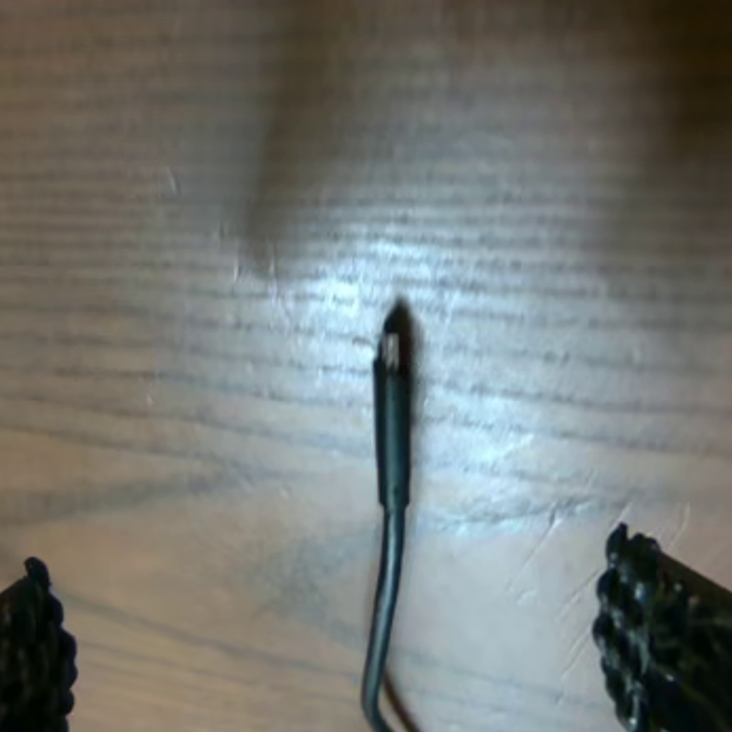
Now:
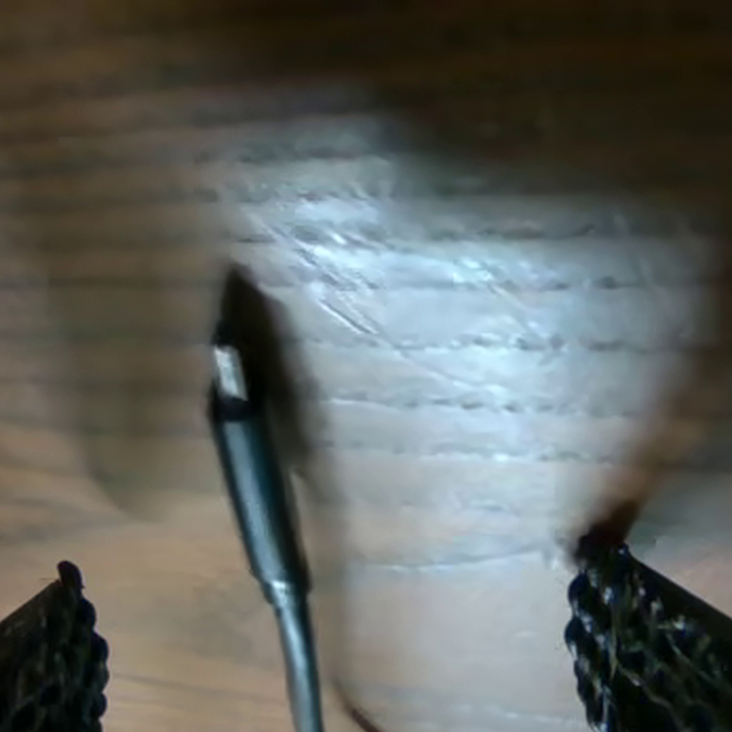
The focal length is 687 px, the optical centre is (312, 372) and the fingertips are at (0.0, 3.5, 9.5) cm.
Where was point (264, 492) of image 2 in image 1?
[398, 423]
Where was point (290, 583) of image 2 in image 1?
[399, 496]
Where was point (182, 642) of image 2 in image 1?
[273, 601]
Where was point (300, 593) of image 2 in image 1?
[402, 506]
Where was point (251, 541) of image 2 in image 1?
[384, 460]
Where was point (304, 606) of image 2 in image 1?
[403, 520]
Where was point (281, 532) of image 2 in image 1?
[403, 454]
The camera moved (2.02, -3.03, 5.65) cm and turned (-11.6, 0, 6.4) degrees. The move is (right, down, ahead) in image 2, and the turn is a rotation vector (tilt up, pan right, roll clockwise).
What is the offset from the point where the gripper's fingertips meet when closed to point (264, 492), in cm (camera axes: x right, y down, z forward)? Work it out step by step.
In image 1: (398, 423)
Lens distortion: small
With the camera's turn undone = (398, 423) rotated by (11.6, 0, -6.4) degrees = (396, 274)
Disparity in y = 274 - 492 = -218 px
Pixels from centre = 274 - 372 = -98 px
Depth = (focal length * move down - pixels from centre * move ahead) / disparity = (687 * (-3.03) - (-98) * 5.65) / (-218) = (-2081.61 - (-553.7)) / (-218) = -1527.91 / (-218) = 7.0 cm
Right of the camera = (x - centre x) * depth / focal length = (264 - 312) * 7.0 / 687 = -0.5 cm
Down from the camera = (y - centre y) * depth / focal length = (492 - 372) * 7.0 / 687 = 1.2 cm
Offset = (right, down, depth) - fingertips = (-0.5, 1.2, 7.0) - (0.0, 3.5, 9.5) = (-0.5, -2.3, -2.5) cm
If I closed now, would that point be between the fingertips? no
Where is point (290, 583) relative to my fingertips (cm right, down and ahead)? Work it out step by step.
In image 1: (399, 496)
Lens distortion: small
With the camera's turn undone = (399, 496) rotated by (11.6, 0, -6.4) degrees = (403, 346)
Disparity in y = 346 - 583 = -237 px
Pixels from centre = 346 - 372 = -26 px
Depth = (focal length * move down - pixels from centre * move ahead) / disparity = (687 * (-3.03) - (-26) * 5.65) / (-237) = (-2081.61 - (-146.9)) / (-237) = -1934.71 / (-237) = 8.2 cm
Right of the camera = (x - centre x) * depth / focal length = (290 - 312) * 8.2 / 687 = -0.3 cm
Down from the camera = (y - centre y) * depth / focal length = (583 - 372) * 8.2 / 687 = 2.5 cm
Offset = (right, down, depth) - fingertips = (-0.3, 2.5, 8.2) - (0.0, 3.5, 9.5) = (-0.3, -1.0, -1.3) cm
If I closed now, would that point be between the fingertips? maybe
